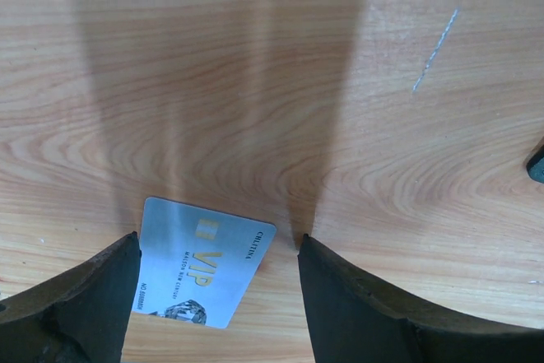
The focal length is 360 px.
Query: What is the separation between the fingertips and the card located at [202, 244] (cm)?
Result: The card located at [202, 244] is 0.9 cm away.
